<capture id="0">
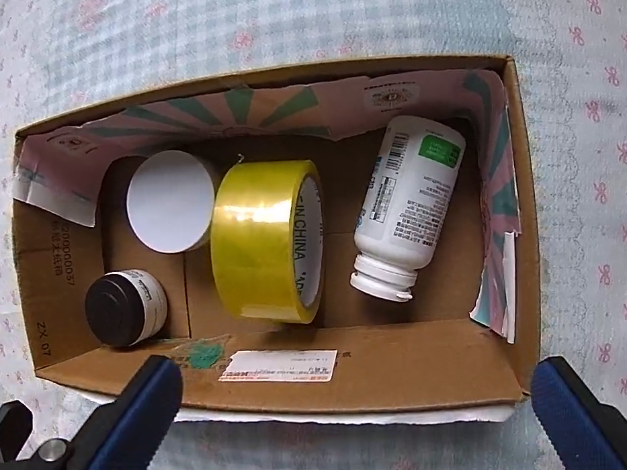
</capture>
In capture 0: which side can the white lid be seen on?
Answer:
left
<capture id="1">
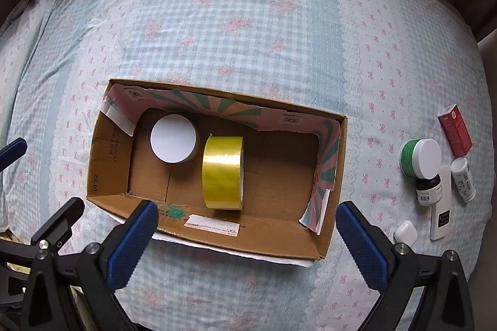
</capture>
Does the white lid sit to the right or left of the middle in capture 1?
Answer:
left
